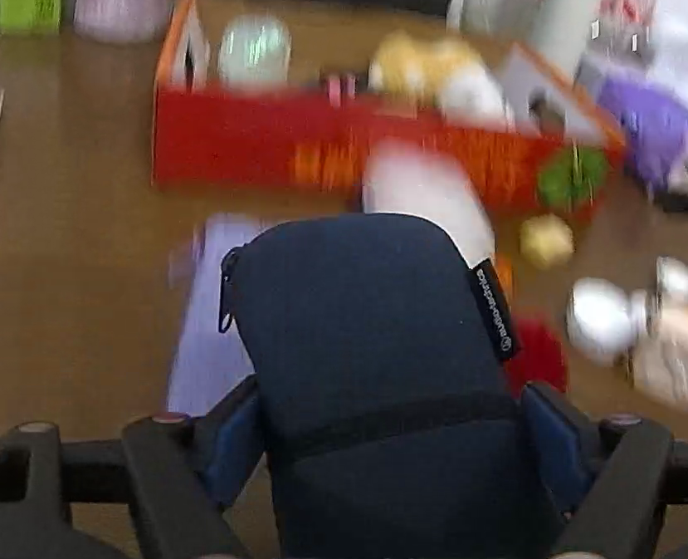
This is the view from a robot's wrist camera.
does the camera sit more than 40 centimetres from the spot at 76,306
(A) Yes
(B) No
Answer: (B)
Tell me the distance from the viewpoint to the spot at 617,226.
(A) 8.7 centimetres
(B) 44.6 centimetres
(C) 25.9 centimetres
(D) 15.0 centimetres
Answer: (B)
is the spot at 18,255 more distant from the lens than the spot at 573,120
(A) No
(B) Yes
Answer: (A)
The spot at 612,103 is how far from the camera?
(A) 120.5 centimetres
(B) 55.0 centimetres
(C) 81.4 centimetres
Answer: (B)
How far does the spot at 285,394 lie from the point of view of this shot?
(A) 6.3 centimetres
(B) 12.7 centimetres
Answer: (B)
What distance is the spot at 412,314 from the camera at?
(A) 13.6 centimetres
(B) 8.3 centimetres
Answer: (A)
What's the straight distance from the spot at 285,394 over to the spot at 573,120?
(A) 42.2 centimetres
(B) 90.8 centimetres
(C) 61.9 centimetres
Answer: (A)
